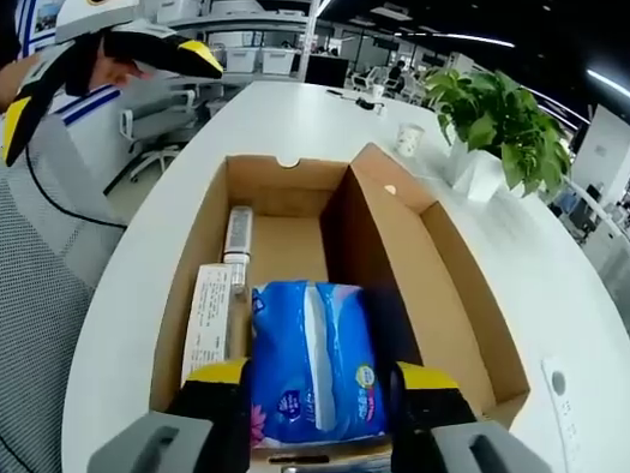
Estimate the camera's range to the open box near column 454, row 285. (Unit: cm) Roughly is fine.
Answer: Roughly 28 centimeters.
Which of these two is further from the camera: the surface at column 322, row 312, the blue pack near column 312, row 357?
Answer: The surface at column 322, row 312 is further away.
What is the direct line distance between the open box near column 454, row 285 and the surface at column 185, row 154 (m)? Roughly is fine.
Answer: approx 0.53 meters
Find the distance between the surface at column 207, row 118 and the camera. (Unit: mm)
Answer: 2104 millimeters.
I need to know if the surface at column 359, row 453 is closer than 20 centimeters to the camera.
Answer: Yes.
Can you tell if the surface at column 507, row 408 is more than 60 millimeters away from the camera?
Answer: Yes.
